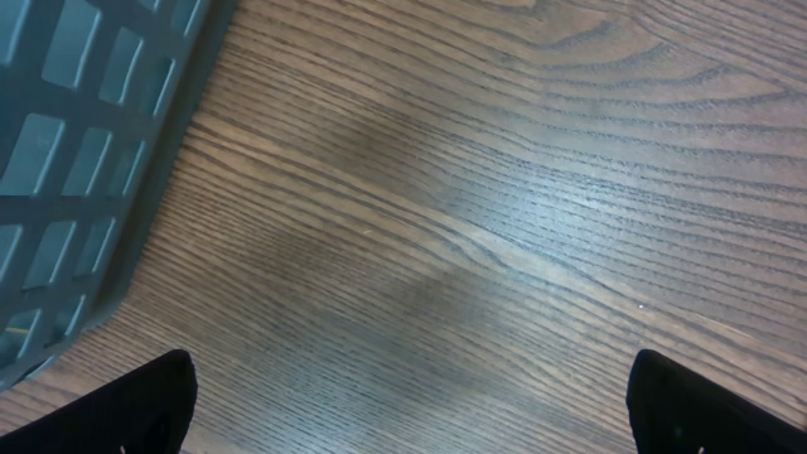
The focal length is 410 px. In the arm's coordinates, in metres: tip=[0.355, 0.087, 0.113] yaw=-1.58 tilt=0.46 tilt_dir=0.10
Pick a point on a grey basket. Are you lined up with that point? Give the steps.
Grey basket: at (107, 58)
Spot straight below the gripper: (417, 292)
Gap right in the image ≈ -0.103 m
Gap up in the image ≈ 0.090 m
Image right, in the arm's axes = (cos(yaw), sin(yaw)) = (cos(-1.58), sin(-1.58)) = (-0.009, -1.000)
Image up, in the arm's axes = (-sin(yaw), cos(yaw)) = (1.000, -0.009)
Move = gap right × image right + gap up × image up = -0.103 × (-0.009, -1.000) + 0.090 × (1.000, -0.009) = (0.091, 0.102) m
Target = tip + move = (0.355, 0.087) + (0.091, 0.102) = (0.446, 0.189) m
Length of the move = √(0.091² + 0.102²) = 0.137 m
Lined up (within 0.02 m)? 0.137 ≥ 0.02, so no
